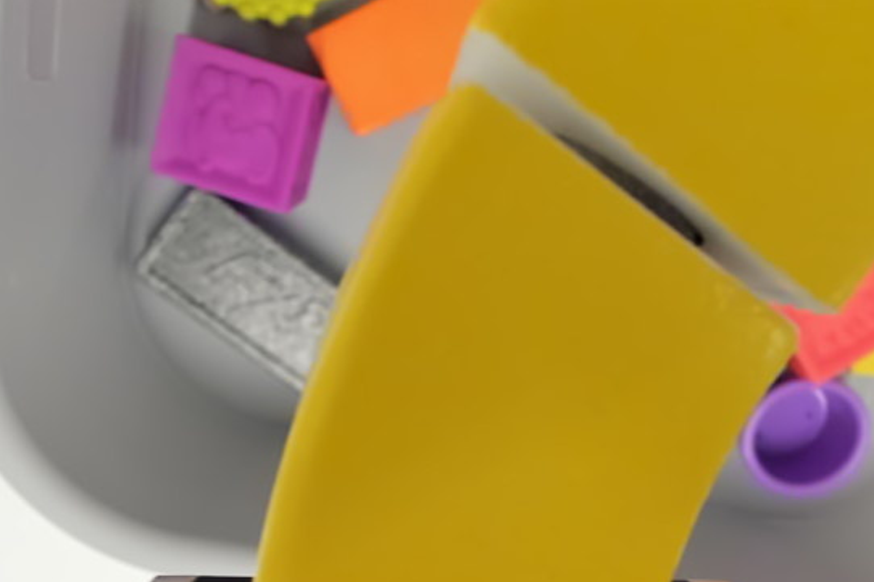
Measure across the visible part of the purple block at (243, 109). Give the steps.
Actual size ≈ 5.4 cm
Edges: (217, 193), (259, 60)
Apparent size = √((259 − 217)² + (193 − 60)²) = 139 px
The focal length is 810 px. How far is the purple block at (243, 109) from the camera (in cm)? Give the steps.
Depth = focal length × actual size ÷ apparent size = 810 × 5.4 ÷ 139 = 31.5 cm
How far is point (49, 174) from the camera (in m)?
0.30
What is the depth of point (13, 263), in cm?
29.1
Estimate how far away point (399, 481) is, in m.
0.08
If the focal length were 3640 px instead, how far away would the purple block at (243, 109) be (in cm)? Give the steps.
Depth = focal length × actual size ÷ apparent size = 3640 × 5.4 ÷ 139 = 141.4 cm
